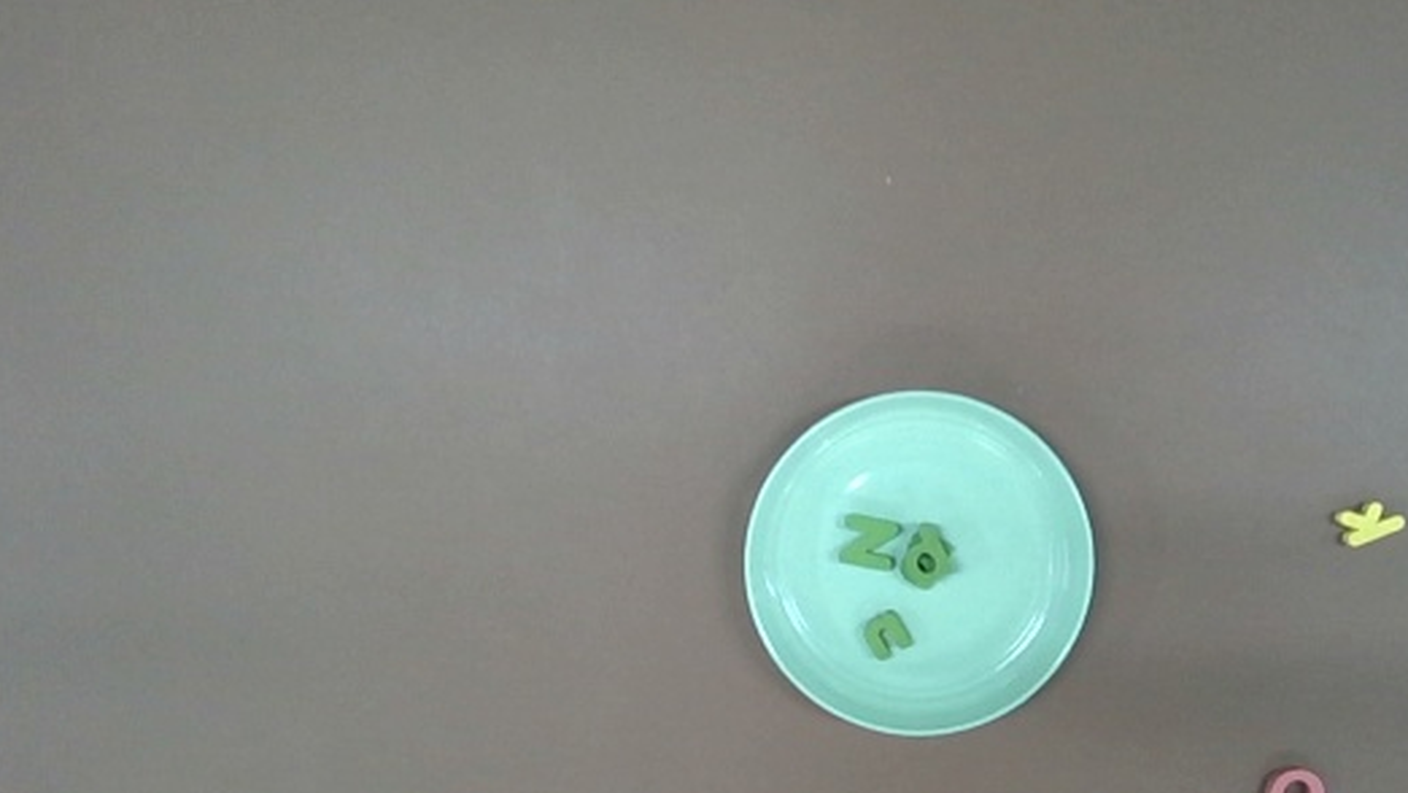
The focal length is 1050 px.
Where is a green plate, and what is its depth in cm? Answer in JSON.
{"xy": [945, 462], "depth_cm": 61.2}
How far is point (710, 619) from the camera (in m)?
0.637
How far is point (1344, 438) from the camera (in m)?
0.607
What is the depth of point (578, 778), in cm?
65.4
